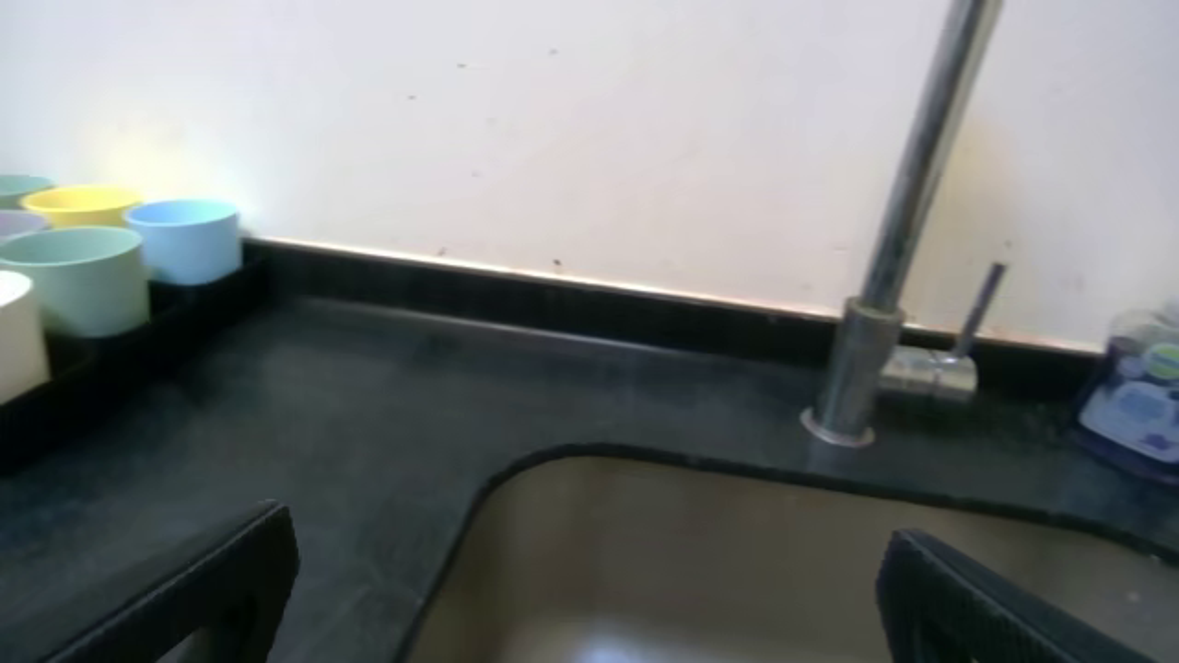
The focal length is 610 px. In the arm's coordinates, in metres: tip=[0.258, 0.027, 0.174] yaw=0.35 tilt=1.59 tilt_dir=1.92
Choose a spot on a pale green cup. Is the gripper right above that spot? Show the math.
Pale green cup: pixel (80, 264)
Going straight down, the gripper lands: below the image
Offset right in the image ≈ -0.315 m
Offset up in the image ≈ 0.271 m
Image right, in the arm's axes = (cos(yaw), sin(yaw)) = (cos(0.35), sin(0.35)) = (0.939, 0.343)
Image up, in the arm's axes = (-sin(yaw), cos(yaw)) = (-0.343, 0.939)
Move = offset right · image right + offset up · image up = -0.315 · (0.939, 0.343) + 0.271 · (-0.343, 0.939) = (-0.389, 0.146) m
Goal = tip + move = (0.258, 0.027) + (-0.389, 0.146) = (-0.131, 0.173) m
Distance to move = √((-0.389)² + 0.146²) = 0.415 m
Lined up (within 0.02 m)? 0.415 ≥ 0.02, so no
